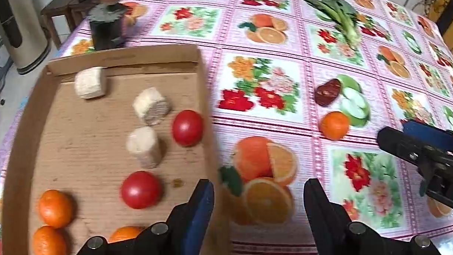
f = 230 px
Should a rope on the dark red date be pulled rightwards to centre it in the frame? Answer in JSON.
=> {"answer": "no"}
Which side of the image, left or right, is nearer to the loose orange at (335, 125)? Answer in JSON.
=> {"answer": "right"}
